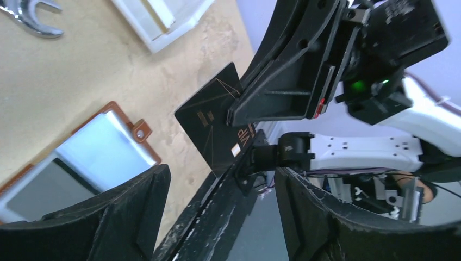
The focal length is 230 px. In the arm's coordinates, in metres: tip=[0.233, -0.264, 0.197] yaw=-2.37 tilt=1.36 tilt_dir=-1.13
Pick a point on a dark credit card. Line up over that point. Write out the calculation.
Dark credit card: pixel (221, 141)
Where the gripper would land: (85, 186)
Error right in the picture ≈ 0.018 m
Error up in the picture ≈ 0.027 m
Picture right, in the arm's axes = (cos(yaw), sin(yaw)) = (cos(-2.37), sin(-2.37)) = (-0.717, -0.697)
Picture up, in the arm's axes = (-sin(yaw), cos(yaw)) = (0.697, -0.717)
Move = error right * picture right + error up * picture up = 0.018 * (-0.717, -0.697) + 0.027 * (0.697, -0.717) = (0.006, -0.032) m
Goal = tip + move = (0.233, -0.264) + (0.006, -0.032) = (0.239, -0.296) m
Length of the move = sqrt(0.006^2 + (-0.032)^2) = 0.033 m
Already lined up (within 0.02 m)? 0.033 >= 0.02, so no
